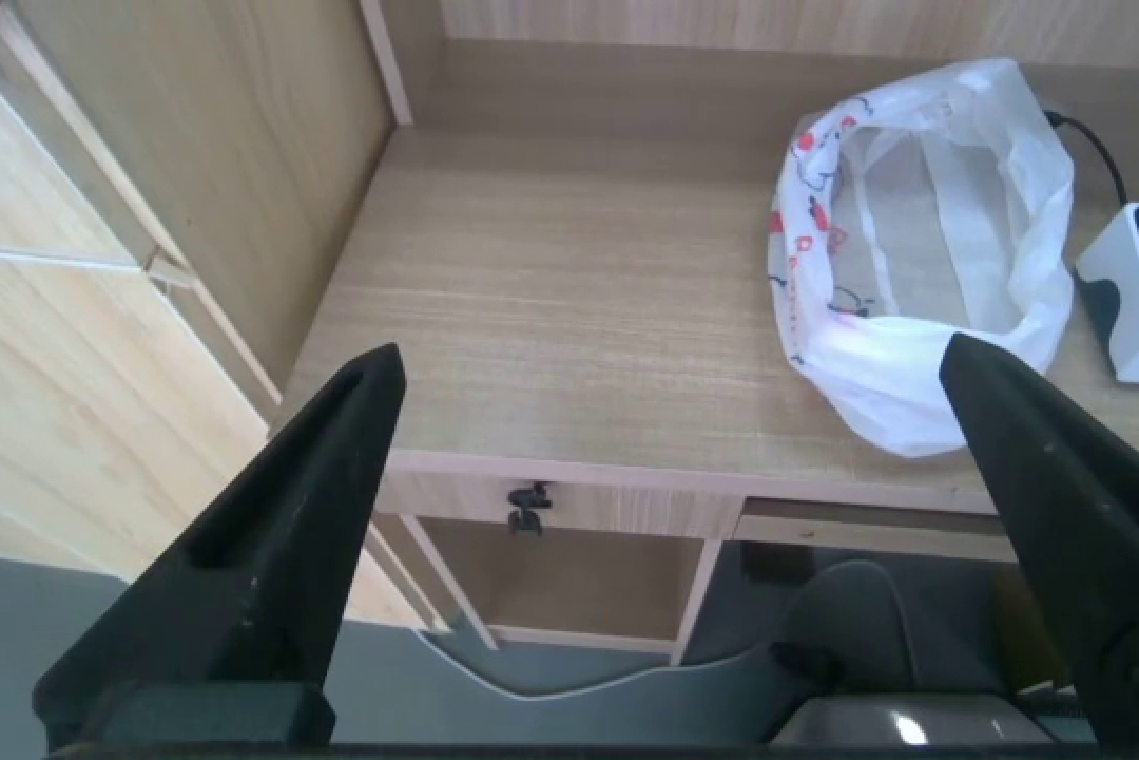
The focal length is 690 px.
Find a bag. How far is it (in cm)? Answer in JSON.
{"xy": [922, 233], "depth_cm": 53.6}
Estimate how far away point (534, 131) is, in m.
0.61
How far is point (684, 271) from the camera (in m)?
0.52
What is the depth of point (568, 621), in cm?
95.2
